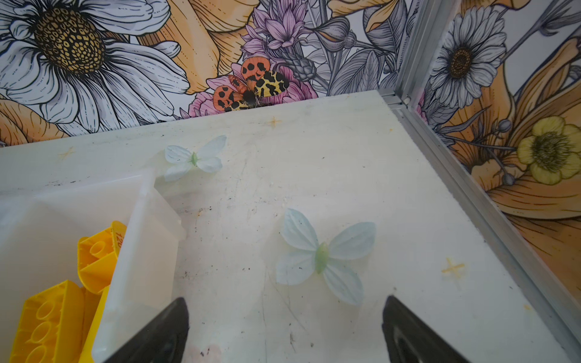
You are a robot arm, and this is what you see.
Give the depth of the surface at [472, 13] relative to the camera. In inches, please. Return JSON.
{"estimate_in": 11.0}

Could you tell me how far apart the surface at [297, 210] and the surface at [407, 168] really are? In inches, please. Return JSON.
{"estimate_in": 6.3}

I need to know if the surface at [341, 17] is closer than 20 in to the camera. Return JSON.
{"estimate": true}

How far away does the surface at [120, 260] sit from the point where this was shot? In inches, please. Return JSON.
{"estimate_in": 5.8}

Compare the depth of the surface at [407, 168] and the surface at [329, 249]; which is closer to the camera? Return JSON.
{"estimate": "surface at [329, 249]"}

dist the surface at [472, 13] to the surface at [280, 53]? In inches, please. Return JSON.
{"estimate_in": 10.9}

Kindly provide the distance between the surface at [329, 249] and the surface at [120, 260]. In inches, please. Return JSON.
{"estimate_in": 7.2}

